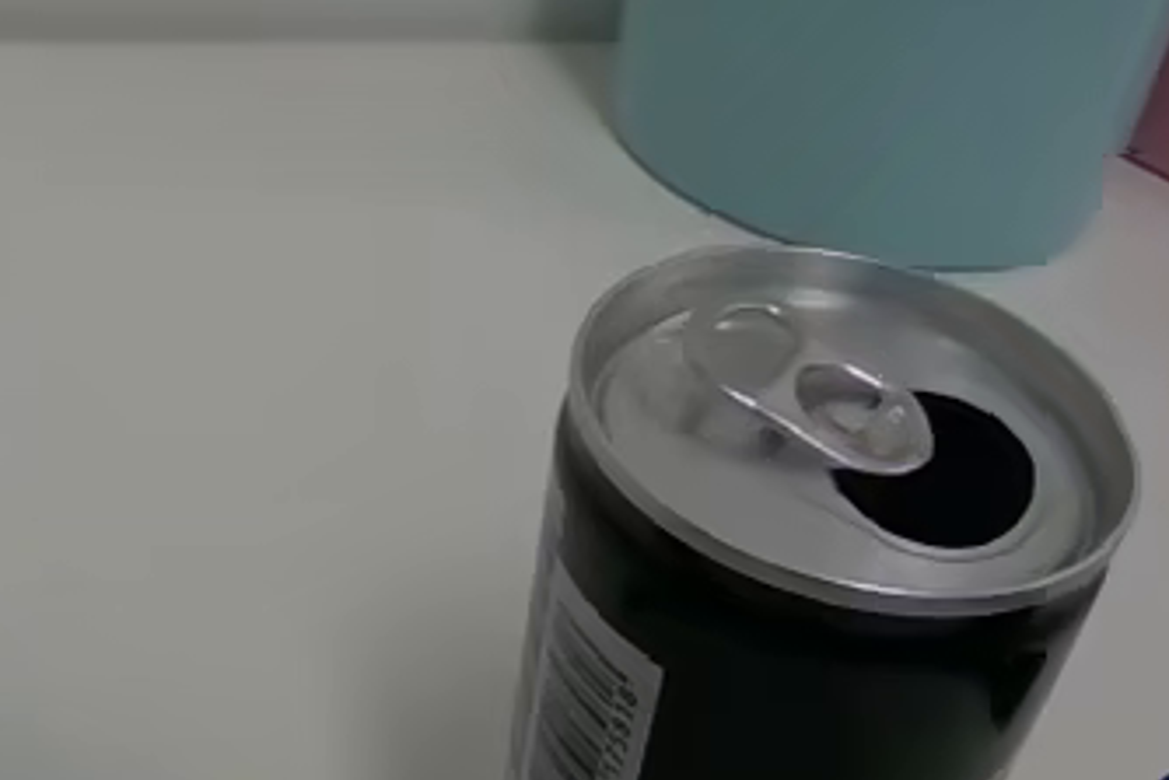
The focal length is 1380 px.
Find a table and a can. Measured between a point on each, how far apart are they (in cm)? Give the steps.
Table: pixel (127, 365), depth ≈ 28.5 cm
Can: pixel (817, 718), depth ≈ 11.5 cm
Offset in the image plane ≈ 12.8 cm
Depth offset = 28.5 - 11.5 = 17.0 cm
Straight-line distance = √(offset in the image plane² + depth offset²) = √(12.8² + 17.0²) = 21.3 cm
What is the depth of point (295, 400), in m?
0.284
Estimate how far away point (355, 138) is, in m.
0.377
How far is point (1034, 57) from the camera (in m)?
0.332
